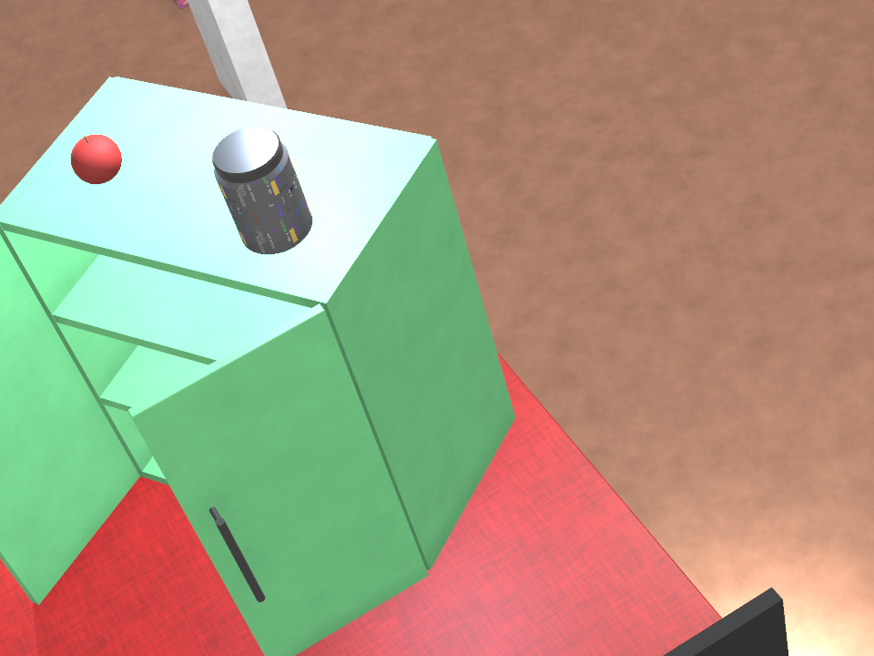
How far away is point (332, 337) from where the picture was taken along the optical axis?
182.7 centimetres

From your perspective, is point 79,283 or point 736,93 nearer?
point 79,283

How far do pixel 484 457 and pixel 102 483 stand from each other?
543 millimetres

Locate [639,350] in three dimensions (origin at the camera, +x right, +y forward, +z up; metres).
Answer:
(0.388, 3.168, -0.043)

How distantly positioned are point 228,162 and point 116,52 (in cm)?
250.7

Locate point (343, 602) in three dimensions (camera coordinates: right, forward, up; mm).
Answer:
(-120, 2126, -353)

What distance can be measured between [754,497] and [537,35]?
4.655ft

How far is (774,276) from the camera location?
126.74 inches

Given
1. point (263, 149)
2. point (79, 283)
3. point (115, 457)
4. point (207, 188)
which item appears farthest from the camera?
point (115, 457)

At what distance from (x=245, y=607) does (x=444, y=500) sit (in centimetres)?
31.0

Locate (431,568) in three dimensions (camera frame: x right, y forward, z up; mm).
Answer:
(-8, 2191, -318)

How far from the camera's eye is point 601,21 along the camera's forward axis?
3.848 meters

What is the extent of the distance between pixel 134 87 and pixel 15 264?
27.8 cm

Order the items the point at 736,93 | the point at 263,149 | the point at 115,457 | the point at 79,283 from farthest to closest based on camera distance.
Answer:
1. the point at 736,93
2. the point at 115,457
3. the point at 79,283
4. the point at 263,149

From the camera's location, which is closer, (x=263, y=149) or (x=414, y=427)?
(x=263, y=149)

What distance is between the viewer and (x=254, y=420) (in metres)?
1.845

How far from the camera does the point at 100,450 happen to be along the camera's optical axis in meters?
2.309

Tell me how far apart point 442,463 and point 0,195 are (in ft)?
6.846

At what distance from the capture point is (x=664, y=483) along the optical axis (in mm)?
2953

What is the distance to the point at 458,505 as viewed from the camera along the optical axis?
7.294 ft

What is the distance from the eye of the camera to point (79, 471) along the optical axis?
2283mm

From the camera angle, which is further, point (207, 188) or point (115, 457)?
point (115, 457)

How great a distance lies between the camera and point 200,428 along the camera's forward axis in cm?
181.1
